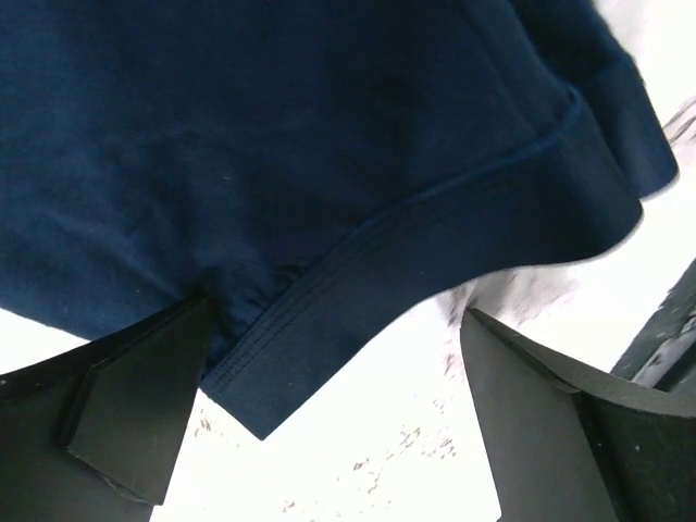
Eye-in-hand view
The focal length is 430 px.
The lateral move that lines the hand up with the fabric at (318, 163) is 0.002m to the left.
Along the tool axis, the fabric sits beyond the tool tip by 0.008m.
